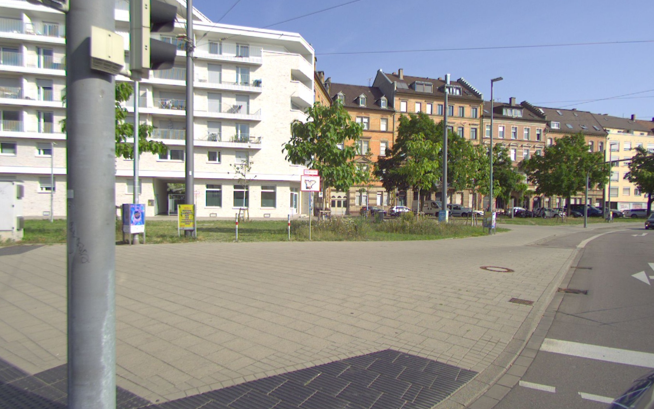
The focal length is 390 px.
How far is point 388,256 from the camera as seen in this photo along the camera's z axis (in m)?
10.6

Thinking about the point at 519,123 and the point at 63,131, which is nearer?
the point at 63,131

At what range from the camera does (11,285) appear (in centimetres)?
612

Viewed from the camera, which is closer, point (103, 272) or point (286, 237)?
point (103, 272)

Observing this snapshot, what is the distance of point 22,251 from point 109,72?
1008cm

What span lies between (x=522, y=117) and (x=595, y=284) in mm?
66860

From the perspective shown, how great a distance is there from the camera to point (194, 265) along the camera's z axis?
838 centimetres

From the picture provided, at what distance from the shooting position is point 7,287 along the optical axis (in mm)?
6018

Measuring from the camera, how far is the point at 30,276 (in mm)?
6923

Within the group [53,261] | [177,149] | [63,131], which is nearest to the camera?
[53,261]

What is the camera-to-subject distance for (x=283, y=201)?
40.4 m

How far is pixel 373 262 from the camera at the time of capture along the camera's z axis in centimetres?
942

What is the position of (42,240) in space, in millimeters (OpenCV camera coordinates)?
(-8888, 1068, 11737)

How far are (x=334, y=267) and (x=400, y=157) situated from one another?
35657 millimetres

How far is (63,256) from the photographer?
9.26 metres

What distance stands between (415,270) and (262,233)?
30.1 feet

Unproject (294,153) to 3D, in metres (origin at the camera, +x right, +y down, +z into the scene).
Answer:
(-1.38, -2.05, 16.13)

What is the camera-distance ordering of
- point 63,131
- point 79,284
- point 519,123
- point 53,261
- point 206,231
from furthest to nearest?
point 519,123 > point 206,231 > point 63,131 > point 53,261 > point 79,284

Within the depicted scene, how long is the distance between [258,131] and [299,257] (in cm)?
3125

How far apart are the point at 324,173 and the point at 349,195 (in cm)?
4233

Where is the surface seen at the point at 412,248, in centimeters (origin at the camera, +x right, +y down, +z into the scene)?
(274, 138, 1251)

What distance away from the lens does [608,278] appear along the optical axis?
891 centimetres

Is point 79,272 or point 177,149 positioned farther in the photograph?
point 177,149
